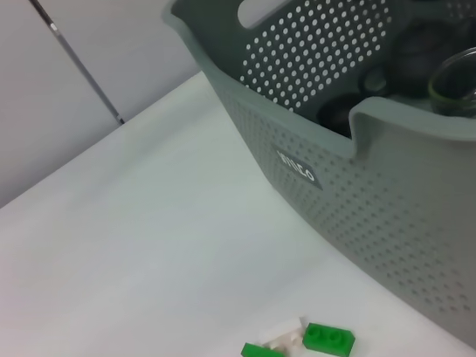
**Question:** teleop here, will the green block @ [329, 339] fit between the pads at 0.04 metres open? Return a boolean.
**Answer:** True

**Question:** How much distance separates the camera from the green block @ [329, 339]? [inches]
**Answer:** Depth: 13.9 inches.

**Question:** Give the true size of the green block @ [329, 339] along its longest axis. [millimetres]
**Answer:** About 33 millimetres, I think.

